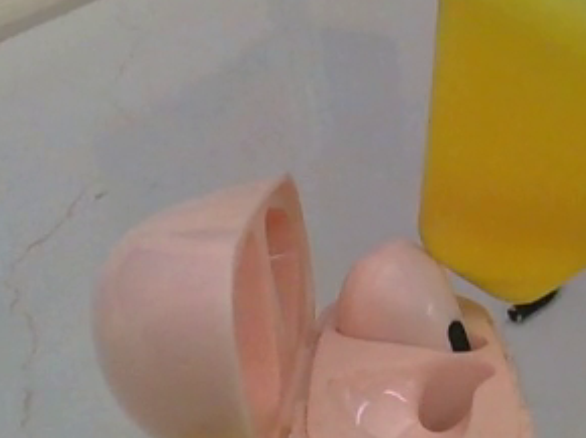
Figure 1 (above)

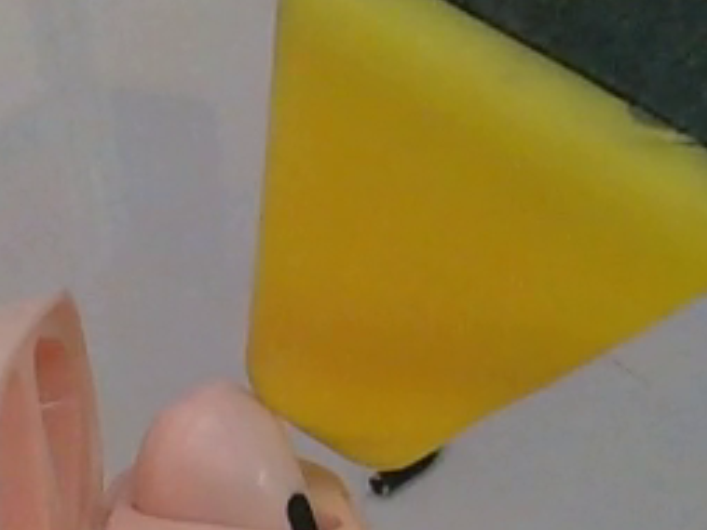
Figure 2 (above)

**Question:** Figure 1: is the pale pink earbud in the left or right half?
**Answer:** right

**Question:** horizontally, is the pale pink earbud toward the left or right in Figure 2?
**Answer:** left

